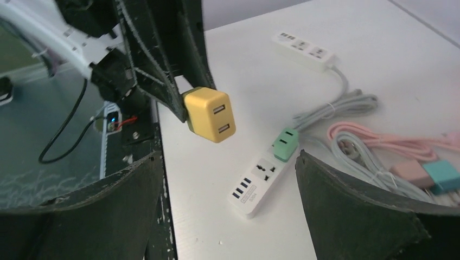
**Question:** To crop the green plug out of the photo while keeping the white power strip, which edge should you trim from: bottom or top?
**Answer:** Top.

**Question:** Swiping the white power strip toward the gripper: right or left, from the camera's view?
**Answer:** Left.

